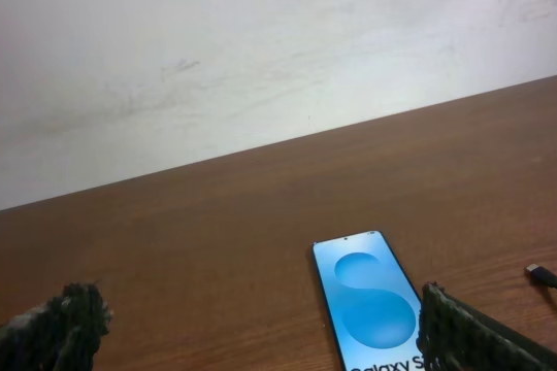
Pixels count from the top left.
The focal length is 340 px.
The phone sits 218 mm from the gripper's fingertips.
